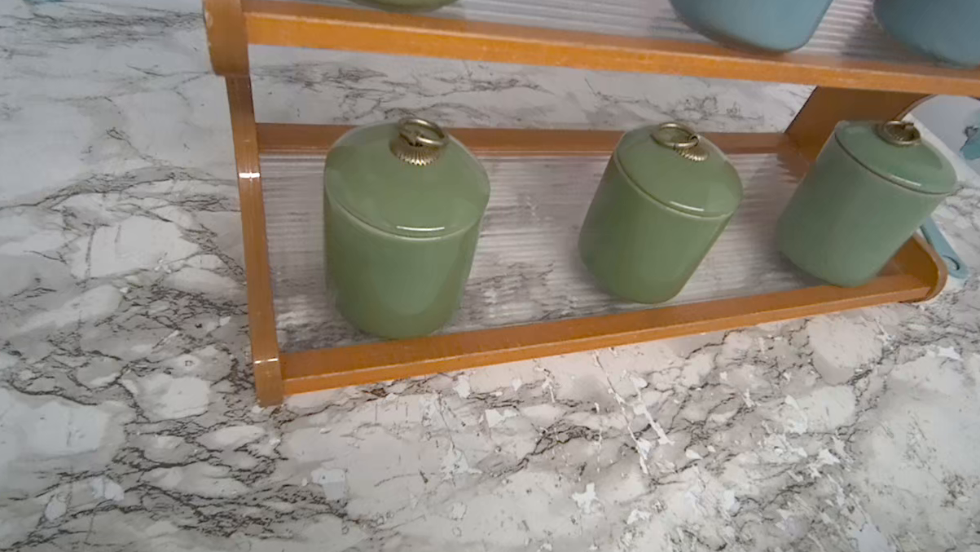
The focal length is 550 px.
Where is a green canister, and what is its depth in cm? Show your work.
Pixel: (665, 199)
Edges: (601, 178), (708, 250)
Size in the image = √((708 − 601)² + (250 − 178)²) = 129 px
Physical size ≈ 7.0 cm
Distance from the camera = focal length × physical size ÷ size in the image = 550 × 7.0 ÷ 129 = 29.8 cm
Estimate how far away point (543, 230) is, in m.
0.381
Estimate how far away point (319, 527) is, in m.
0.236
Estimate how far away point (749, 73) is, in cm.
24.9
